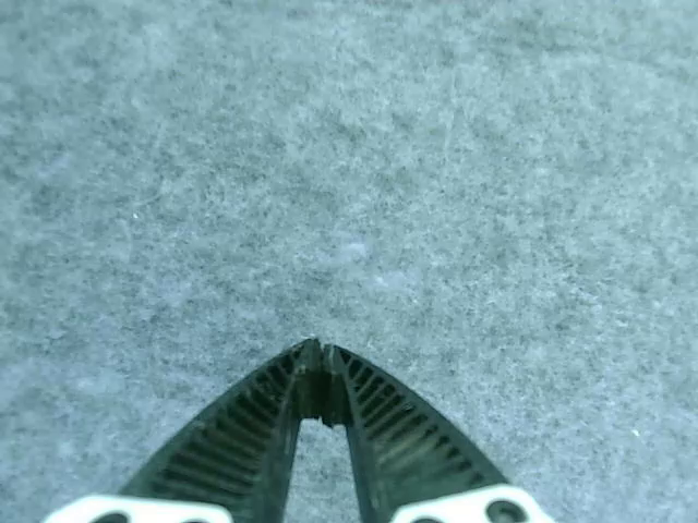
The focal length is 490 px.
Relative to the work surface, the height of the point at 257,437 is 0.046 m.
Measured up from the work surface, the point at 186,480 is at 0.054 m.
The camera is 0.143 m above the work surface.
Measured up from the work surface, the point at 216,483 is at 0.055 m.
